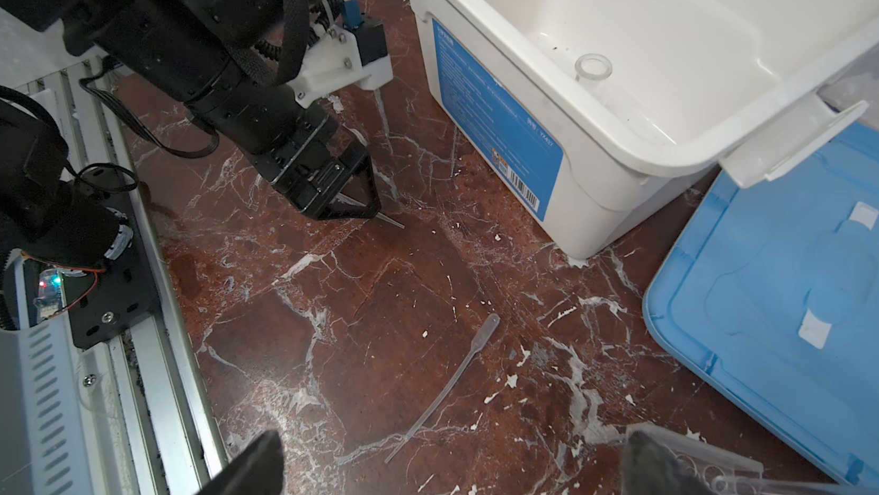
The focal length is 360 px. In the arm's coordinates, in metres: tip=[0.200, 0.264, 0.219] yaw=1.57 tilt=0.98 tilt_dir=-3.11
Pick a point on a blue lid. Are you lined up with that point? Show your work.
Blue lid: at (809, 294)
Spot straight below the gripper: (458, 453)
Offset right in the image ~ 0.313 m
Offset up in the image ~ 0.112 m
Image right, in the arm's axes = (cos(yaw), sin(yaw)) = (cos(1.57), sin(1.57)) = (0.001, 1.000)
Image up, in the arm's axes = (-sin(yaw), cos(yaw)) = (-1.000, 0.001)
Move = offset right * image right + offset up * image up = 0.313 * (0.001, 1.000) + 0.112 * (-1.000, 0.001) = (-0.112, 0.313) m
Goal = tip + move = (0.200, 0.264) + (-0.112, 0.313) = (0.088, 0.577) m
Distance to move = sqrt((-0.112)**2 + 0.313**2) = 0.332 m
Lined up (within 0.02 m)? 0.332 >= 0.02, so no
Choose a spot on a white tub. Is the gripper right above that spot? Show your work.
White tub: at (724, 16)
Spot straight below the gripper: (458, 453)
Offset right in the image ~ 0.241 m
Offset up in the image ~ 0.308 m
Image right, in the arm's axes = (cos(yaw), sin(yaw)) = (cos(1.57), sin(1.57)) = (0.001, 1.000)
Image up, in the arm's axes = (-sin(yaw), cos(yaw)) = (-1.000, 0.001)
Move = offset right * image right + offset up * image up = 0.241 * (0.001, 1.000) + 0.308 * (-1.000, 0.001) = (-0.308, 0.241) m
Goal = tip + move = (0.200, 0.264) + (-0.308, 0.241) = (-0.108, 0.505) m
Distance to move = sqrt((-0.308)**2 + 0.241**2) = 0.391 m
Lined up (within 0.02 m)? 0.391 >= 0.02, so no
